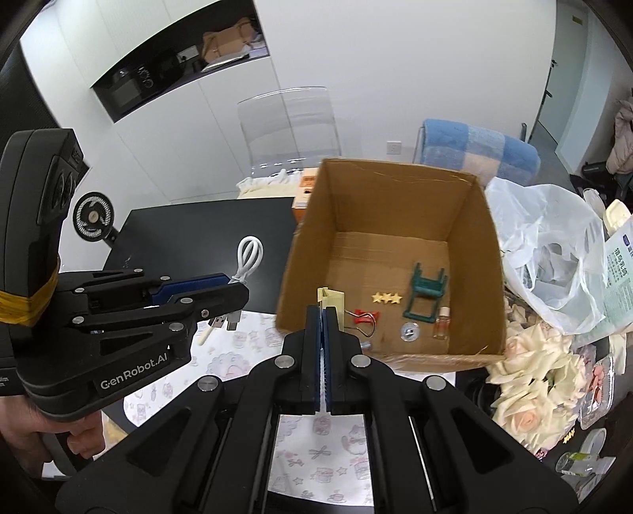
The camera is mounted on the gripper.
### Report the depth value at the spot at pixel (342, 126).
About 1.176 meters.

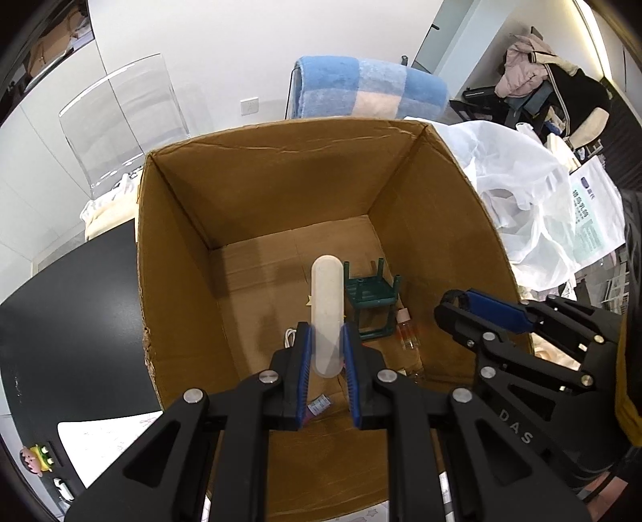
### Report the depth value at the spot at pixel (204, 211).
About 0.246 meters.

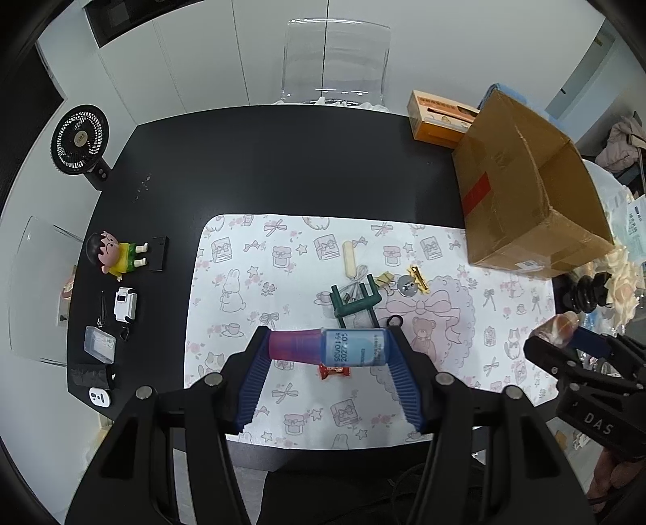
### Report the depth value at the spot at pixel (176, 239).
About 0.402 meters.

